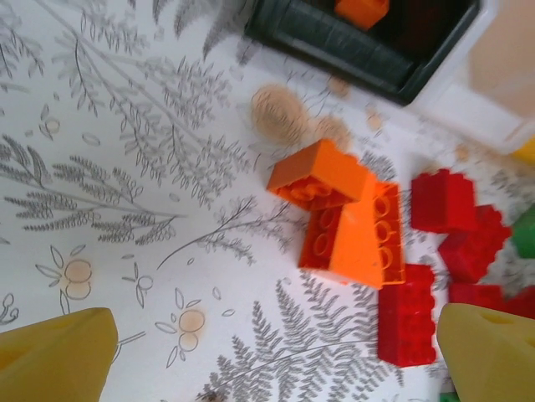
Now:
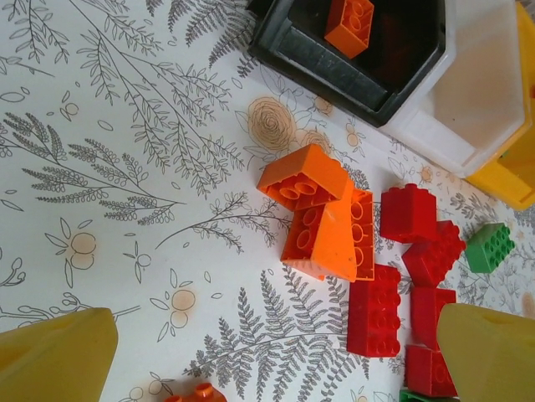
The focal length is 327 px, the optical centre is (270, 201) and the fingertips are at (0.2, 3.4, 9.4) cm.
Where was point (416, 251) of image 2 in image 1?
[453, 243]
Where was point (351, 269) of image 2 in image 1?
[376, 275]
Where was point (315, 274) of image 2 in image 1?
[337, 279]
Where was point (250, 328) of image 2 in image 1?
[267, 344]
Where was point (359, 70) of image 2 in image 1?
[377, 43]
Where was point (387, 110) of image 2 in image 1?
[412, 87]
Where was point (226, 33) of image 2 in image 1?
[221, 15]
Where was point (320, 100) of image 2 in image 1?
[335, 81]
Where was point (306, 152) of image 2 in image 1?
[316, 151]
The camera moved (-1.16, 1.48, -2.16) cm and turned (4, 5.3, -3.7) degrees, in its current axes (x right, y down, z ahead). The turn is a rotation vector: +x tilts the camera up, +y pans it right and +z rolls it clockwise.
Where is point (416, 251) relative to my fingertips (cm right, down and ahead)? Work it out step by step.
Same point in image 1: (453, 243)
Lens distortion: small
Without the rotation = (453, 243) rotated by (-4, -5.3, 3.7) degrees = (413, 274)
Disparity in y = 274 − 251 = 23 px
Pixels from centre = 274 − 201 = 73 px
Depth = (focal length × move down − pixels from centre × move ahead) ÷ disparity = (327 × 1.48 − 73 × (-2.16)) ÷ 23 = (483.96 − (-157.68)) ÷ 23 = 641.64 ÷ 23 = 27.9 cm
Right of the camera = (x − centre x) × depth ÷ focal length = (416 − 270) × 27.9 ÷ 327 = 12.5 cm
Down from the camera = (y − centre y) × depth ÷ focal length = (251 − 201) × 27.9 ÷ 327 = 4.3 cm
From the fingertips = (right, down, depth) − fingertips = (12.5, 4.3, 27.9) − (0.2, 3.4, 9.4) = (12.3, 0.9, 18.5) cm
Between the fingers? no
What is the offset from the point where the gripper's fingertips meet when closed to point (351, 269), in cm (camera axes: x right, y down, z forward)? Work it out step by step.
Same point in image 1: (376, 275)
Lens distortion: small
Without the rotation = (376, 275) rotated by (-4, -5.3, 3.7) degrees = (339, 303)
Disparity in y = 303 − 269 = 34 px
Pixels from centre = 303 − 201 = 102 px
Depth = (focal length × move down − pixels from centre × move ahead) ÷ disparity = (327 × 1.48 − 102 × (-2.16)) ÷ 34 = (483.96 − (-220.32)) ÷ 34 = 704.28 ÷ 34 = 20.7 cm
Right of the camera = (x − centre x) × depth ÷ focal length = (351 − 270) × 20.7 ÷ 327 = 5.1 cm
Down from the camera = (y − centre y) × depth ÷ focal length = (269 − 201) × 20.7 ÷ 327 = 4.3 cm
From the fingertips = (right, down, depth) − fingertips = (5.1, 4.3, 20.7) − (0.2, 3.4, 9.4) = (4.9, 0.9, 11.3) cm
Between the fingers? no
